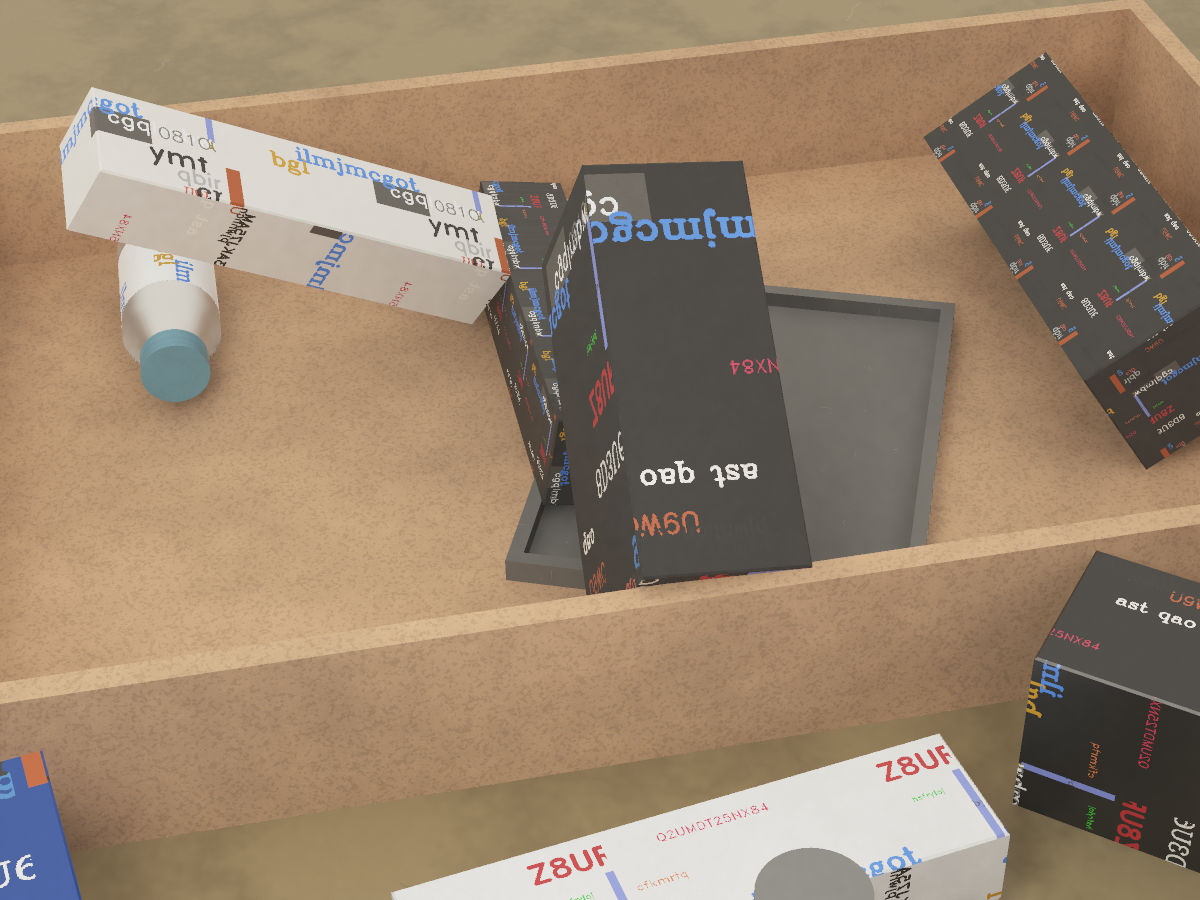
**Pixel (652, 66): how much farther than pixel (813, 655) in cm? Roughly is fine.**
about 29 centimetres

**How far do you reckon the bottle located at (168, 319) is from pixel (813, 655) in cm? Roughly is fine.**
about 34 centimetres

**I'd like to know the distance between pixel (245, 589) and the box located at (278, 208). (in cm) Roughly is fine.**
about 16 centimetres

